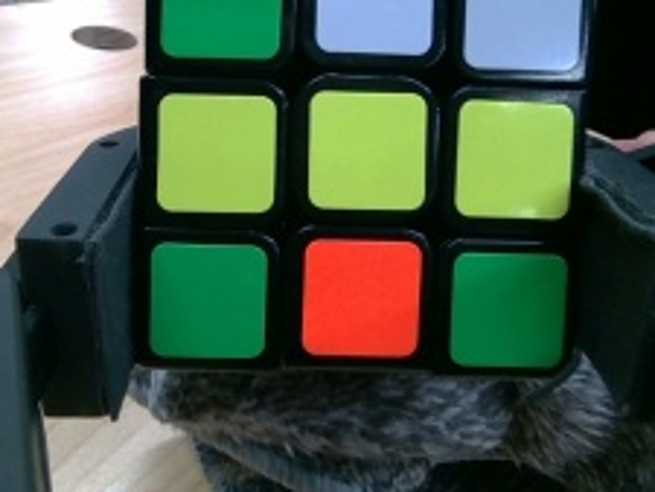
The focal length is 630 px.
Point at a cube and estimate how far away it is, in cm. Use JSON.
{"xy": [368, 149], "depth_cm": 8.4}
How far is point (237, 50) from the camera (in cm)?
8.4
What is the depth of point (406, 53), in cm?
8.3
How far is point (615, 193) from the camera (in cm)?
7.8
